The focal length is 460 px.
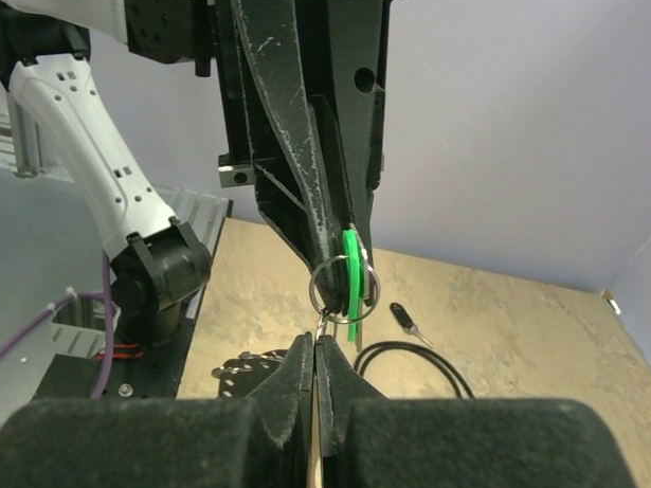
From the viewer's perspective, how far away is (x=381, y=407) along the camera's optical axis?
0.112ft

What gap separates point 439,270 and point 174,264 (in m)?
0.488

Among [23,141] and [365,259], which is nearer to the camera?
[365,259]

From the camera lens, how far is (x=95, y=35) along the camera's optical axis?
613 mm

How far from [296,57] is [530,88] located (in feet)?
1.991

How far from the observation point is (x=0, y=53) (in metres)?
0.402

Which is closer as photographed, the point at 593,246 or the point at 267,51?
the point at 267,51

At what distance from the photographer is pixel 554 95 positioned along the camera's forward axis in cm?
66.9

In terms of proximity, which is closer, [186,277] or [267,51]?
[267,51]

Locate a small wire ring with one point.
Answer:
(343, 286)

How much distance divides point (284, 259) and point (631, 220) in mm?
610

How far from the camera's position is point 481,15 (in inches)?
23.74

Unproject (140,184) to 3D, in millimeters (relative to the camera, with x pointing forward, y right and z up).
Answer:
(447, -181, 58)

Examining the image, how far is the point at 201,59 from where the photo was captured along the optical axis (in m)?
0.277

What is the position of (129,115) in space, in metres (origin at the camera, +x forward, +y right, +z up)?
(0.686, -0.294, 0.192)

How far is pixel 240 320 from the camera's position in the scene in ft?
1.938

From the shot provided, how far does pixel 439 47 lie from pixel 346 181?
1.794ft

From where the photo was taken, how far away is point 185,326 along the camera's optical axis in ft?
1.813
